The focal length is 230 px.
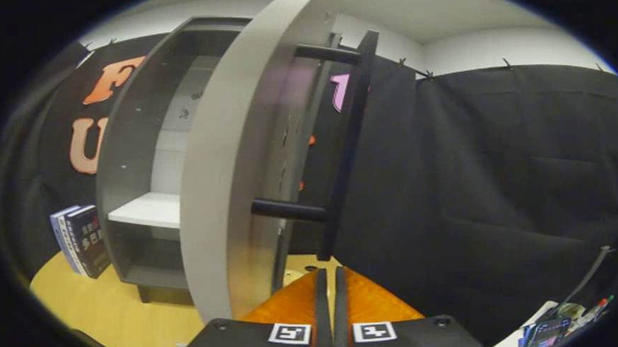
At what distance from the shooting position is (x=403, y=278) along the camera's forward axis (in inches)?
42.43

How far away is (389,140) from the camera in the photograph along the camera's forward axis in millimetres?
1241

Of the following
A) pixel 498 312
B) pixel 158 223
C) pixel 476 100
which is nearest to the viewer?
pixel 158 223

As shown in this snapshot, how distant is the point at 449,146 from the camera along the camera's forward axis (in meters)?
1.04

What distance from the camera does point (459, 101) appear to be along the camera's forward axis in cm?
102.9

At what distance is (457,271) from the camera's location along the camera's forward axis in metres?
0.83

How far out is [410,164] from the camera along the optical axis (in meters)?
1.25

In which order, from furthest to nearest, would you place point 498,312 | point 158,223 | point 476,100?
point 476,100 → point 498,312 → point 158,223

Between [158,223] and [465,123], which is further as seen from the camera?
[465,123]

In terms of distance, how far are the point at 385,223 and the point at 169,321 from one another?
115.3cm

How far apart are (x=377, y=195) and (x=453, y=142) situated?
1.759 ft

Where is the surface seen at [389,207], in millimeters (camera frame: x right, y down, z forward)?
(449, 214, 1223)

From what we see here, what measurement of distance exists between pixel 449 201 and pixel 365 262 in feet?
1.98

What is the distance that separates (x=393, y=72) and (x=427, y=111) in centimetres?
37.3

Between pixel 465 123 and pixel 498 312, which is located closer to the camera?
pixel 498 312

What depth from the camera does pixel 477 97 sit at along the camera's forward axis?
0.93 meters

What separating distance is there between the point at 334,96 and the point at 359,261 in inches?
39.97

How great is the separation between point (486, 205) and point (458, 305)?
1.882 feet

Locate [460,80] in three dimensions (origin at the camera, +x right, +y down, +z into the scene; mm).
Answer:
(847, -653, 1032)

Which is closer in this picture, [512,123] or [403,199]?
[512,123]

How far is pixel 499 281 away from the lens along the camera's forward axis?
0.63m

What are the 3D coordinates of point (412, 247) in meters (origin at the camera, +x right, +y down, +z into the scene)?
(0.557, 0.447, 1.094)

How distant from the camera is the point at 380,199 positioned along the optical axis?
1.21 meters
